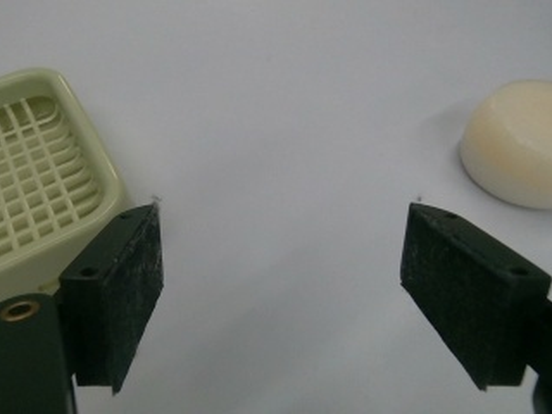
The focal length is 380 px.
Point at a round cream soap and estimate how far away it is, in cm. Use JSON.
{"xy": [533, 145], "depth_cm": 16.7}
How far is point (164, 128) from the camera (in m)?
0.222
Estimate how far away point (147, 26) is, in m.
0.288
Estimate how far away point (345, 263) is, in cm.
16.9
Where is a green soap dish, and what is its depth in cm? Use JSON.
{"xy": [7, 187], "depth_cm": 17.5}
